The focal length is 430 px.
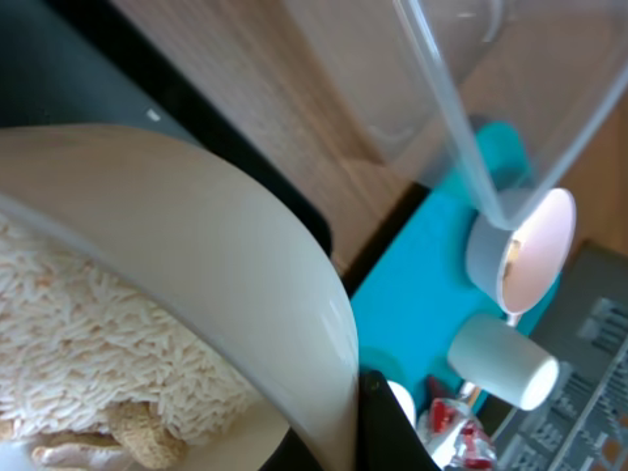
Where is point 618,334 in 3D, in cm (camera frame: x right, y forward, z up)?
(36.6, 47.7, -11.9)

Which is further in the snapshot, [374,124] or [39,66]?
[374,124]

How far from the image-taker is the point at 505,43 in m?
0.315

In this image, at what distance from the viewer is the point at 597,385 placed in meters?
0.465

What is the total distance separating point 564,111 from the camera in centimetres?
24.8

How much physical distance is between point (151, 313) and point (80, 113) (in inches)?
4.50

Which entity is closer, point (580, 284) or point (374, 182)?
point (374, 182)

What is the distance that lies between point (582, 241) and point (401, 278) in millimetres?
358

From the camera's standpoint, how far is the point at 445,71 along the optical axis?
0.154 meters

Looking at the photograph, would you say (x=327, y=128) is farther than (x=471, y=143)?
Yes

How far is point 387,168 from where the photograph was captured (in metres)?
0.292

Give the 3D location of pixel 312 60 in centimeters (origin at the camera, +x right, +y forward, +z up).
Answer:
(-0.1, 23.3, 9.5)

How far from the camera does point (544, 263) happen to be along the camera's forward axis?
1.320ft

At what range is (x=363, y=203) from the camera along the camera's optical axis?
29.0 centimetres

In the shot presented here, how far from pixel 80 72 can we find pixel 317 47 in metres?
0.115

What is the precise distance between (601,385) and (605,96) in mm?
381

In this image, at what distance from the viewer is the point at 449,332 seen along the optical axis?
1.342 ft

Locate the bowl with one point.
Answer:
[195,223]
